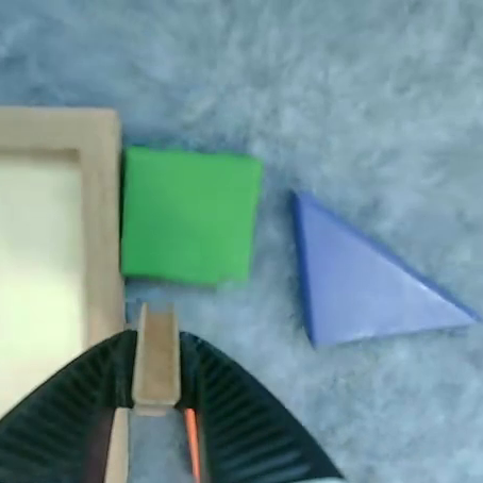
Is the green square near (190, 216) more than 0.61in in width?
Yes.
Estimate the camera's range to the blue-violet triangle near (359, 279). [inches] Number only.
5.5
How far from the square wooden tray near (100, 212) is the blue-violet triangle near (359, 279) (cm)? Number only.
7.6
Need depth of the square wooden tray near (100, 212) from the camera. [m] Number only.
0.129
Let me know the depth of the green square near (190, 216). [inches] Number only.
5.1
